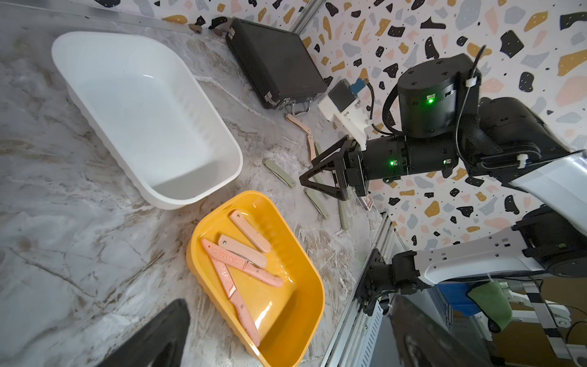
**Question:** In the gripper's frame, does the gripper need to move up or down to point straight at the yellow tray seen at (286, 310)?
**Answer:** Down

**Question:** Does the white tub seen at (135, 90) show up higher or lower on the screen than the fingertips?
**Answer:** Higher

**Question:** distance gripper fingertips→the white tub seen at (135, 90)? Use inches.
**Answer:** Approximately 15.8 in

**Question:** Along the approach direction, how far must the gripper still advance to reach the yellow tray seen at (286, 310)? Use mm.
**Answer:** Approximately 182 mm

